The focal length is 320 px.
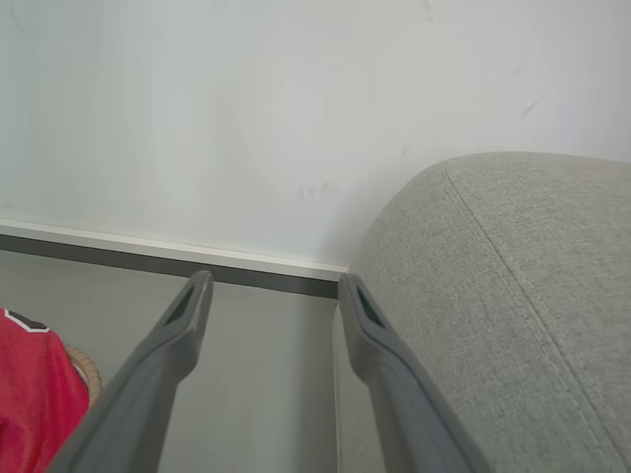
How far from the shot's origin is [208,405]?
380 mm

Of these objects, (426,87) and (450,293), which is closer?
(450,293)

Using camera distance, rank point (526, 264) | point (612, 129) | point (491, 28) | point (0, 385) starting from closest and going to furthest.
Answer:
point (526, 264), point (0, 385), point (491, 28), point (612, 129)

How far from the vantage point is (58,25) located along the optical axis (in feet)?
1.078

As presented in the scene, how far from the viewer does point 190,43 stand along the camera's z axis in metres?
0.347

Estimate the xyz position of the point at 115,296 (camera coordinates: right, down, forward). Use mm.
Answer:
(-325, 96, 479)

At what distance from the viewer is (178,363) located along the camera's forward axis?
7.5 centimetres

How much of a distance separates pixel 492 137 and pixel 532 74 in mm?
72

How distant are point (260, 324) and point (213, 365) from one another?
0.324 ft

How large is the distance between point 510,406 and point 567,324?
1.69 inches

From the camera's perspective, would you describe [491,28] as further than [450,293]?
Yes

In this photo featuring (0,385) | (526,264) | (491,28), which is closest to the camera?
(526,264)

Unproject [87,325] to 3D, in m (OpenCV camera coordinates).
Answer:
(-0.338, 0.131, 0.429)

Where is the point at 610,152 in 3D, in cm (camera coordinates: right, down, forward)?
(36.2, -10.3, 42.4)

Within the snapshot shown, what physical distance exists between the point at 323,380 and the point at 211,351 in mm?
167

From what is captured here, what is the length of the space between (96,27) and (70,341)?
39.9 cm

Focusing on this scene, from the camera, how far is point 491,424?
12.9cm

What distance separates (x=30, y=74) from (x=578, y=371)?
560 millimetres

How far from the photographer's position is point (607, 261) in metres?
0.159

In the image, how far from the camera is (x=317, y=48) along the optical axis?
0.354m

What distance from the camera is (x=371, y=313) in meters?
0.091

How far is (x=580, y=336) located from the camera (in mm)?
134

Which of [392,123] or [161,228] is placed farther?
[161,228]
